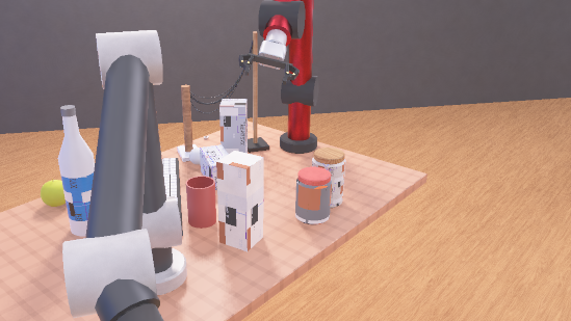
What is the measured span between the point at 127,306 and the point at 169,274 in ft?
1.260

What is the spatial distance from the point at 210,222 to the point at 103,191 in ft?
1.734

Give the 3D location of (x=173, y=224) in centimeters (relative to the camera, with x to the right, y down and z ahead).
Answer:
(-21.0, 12.1, 94.0)

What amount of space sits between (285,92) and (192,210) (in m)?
0.545

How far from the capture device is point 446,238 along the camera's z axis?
8.149 feet

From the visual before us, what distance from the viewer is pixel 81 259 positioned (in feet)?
1.998

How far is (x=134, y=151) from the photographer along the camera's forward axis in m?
0.753

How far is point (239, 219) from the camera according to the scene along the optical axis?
109.3cm

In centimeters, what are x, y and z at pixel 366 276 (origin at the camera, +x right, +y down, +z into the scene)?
(33.8, 49.1, 218.4)

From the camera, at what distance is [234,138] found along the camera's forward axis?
58.44 inches

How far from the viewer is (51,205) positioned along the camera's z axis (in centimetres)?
125.2

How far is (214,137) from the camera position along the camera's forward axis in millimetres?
1742

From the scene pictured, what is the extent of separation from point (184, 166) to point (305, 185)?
47.7cm

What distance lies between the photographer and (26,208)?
49.74 inches

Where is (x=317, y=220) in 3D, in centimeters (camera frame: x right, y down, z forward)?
(7.5, 14.3, 122.2)

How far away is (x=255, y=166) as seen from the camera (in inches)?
42.04
